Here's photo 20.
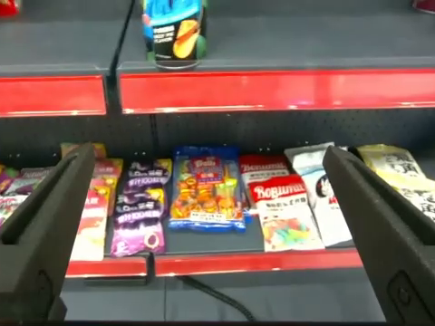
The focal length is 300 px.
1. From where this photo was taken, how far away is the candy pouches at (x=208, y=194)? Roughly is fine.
670 millimetres, roughly.
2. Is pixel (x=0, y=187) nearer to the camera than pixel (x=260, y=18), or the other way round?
Pixel (x=260, y=18) is in front.
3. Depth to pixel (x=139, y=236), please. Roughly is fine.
Pixel (x=139, y=236) sits about 605 millimetres away.
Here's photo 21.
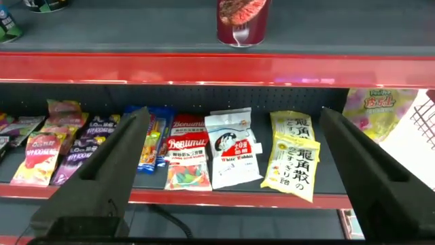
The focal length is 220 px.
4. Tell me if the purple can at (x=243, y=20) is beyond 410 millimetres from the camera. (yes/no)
no
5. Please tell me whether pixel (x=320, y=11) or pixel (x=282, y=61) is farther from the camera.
Pixel (x=320, y=11), it's more distant.
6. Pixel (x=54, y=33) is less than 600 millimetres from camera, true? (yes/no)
yes
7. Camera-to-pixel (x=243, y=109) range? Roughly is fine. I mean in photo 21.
That's 750 millimetres.
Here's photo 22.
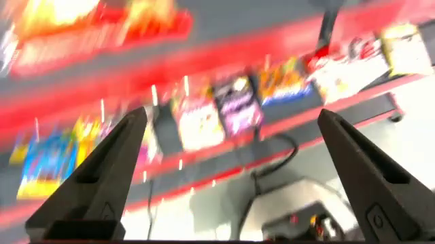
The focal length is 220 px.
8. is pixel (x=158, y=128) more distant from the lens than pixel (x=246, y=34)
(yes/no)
yes
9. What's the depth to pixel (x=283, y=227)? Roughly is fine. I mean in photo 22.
Close to 873 millimetres.
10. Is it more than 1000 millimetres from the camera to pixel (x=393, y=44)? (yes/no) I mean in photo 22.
no
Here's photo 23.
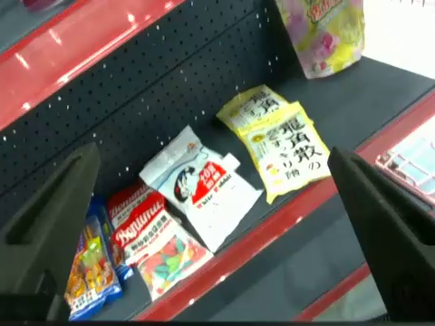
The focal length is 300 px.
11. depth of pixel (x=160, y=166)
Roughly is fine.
600 millimetres, roughly.
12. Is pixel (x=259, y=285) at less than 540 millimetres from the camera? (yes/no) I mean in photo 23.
no
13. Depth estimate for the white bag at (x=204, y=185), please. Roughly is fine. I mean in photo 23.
The white bag at (x=204, y=185) sits about 557 millimetres away.
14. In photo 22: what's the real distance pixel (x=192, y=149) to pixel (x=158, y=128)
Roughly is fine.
Around 112 millimetres, point to point.
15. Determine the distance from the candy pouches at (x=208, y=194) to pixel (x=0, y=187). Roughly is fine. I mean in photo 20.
Close to 504 millimetres.
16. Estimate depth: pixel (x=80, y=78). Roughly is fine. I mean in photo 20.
296 millimetres or so.
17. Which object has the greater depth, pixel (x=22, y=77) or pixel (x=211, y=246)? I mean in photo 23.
I'd go with pixel (x=211, y=246).
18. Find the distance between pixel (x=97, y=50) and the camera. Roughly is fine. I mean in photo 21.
Roughly 294 millimetres.
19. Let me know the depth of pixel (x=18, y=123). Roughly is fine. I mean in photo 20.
Roughly 687 millimetres.
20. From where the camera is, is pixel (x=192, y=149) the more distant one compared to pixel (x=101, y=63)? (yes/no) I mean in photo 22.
yes
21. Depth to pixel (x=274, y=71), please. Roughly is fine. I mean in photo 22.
I'd say 675 millimetres.
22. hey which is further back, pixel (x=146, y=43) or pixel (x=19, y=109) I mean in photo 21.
Pixel (x=19, y=109) is further away.
